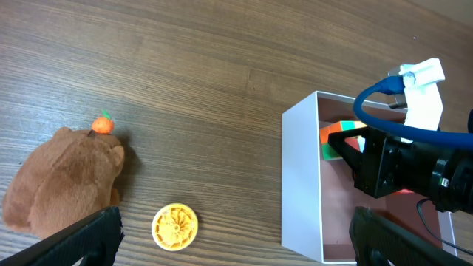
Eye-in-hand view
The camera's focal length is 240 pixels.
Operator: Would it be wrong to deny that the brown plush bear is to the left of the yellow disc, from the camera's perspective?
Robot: yes
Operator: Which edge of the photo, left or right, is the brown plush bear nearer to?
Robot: left
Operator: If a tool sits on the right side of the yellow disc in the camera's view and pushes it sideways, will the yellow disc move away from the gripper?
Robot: yes
